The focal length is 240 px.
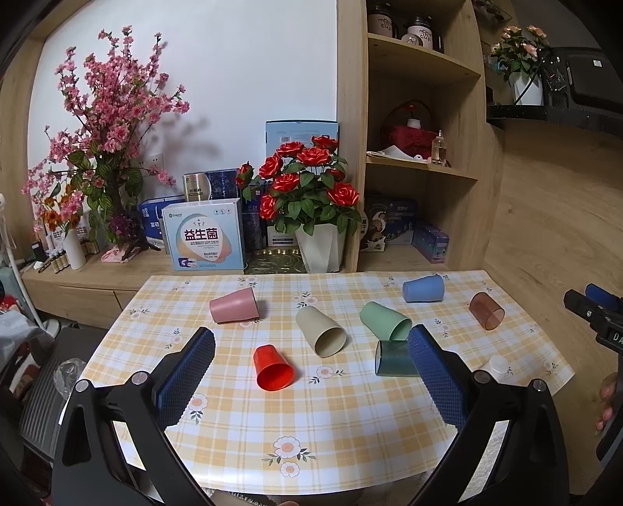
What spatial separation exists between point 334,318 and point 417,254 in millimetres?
576

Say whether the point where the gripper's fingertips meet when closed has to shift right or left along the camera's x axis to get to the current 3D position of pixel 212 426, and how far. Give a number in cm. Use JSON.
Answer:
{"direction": "left", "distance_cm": 15.6}

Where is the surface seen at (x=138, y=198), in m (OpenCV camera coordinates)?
(-0.830, -0.291, 0.914)

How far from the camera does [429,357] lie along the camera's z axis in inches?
3.38

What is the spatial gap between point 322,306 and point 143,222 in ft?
2.895

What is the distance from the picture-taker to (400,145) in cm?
76.0

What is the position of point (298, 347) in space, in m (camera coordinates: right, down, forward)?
(-0.024, 0.182, 0.466)

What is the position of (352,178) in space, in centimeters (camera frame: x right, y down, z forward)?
(12.1, -23.1, 65.9)

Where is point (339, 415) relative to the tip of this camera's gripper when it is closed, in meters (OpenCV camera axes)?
(0.047, 0.218, 0.193)

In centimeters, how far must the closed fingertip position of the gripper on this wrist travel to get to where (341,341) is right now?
35.6

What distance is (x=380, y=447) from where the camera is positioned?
0.266 m

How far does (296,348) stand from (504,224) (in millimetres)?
792

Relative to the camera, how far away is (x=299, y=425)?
1.009 feet

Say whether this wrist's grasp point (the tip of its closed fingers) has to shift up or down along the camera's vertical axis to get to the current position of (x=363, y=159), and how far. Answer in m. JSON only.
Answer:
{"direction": "up", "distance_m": 0.298}

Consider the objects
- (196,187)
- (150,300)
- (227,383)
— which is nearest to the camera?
(227,383)

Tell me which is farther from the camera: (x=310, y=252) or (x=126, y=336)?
(x=310, y=252)

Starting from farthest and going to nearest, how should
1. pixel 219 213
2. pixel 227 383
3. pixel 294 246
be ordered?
1. pixel 294 246
2. pixel 219 213
3. pixel 227 383

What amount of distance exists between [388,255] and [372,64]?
0.750m

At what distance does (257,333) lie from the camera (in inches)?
19.58

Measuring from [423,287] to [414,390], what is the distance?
29.1cm

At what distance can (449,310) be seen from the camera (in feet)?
1.843

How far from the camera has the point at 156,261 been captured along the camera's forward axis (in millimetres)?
847

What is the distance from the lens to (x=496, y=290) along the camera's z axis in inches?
25.18

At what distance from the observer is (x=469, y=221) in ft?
2.266

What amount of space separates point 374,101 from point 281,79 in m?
0.386

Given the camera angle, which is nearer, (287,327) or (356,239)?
(287,327)
